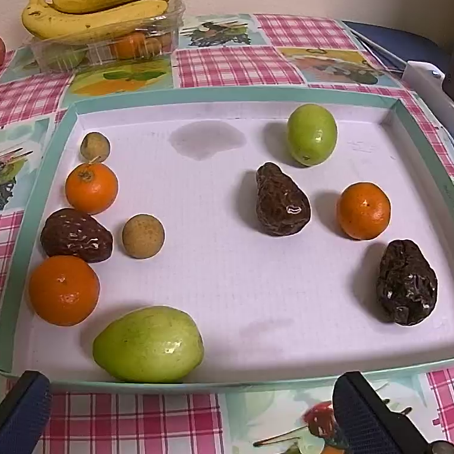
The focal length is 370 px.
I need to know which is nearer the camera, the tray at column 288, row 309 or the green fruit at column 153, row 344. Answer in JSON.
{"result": "green fruit"}

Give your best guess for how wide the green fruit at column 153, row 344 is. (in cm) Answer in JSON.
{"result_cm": 3.5}

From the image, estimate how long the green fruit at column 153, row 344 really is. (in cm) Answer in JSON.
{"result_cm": 5.3}

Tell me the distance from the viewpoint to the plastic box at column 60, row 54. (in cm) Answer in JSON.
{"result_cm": 33.7}

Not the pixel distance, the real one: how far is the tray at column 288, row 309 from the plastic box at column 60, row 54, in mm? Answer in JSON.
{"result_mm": 360}

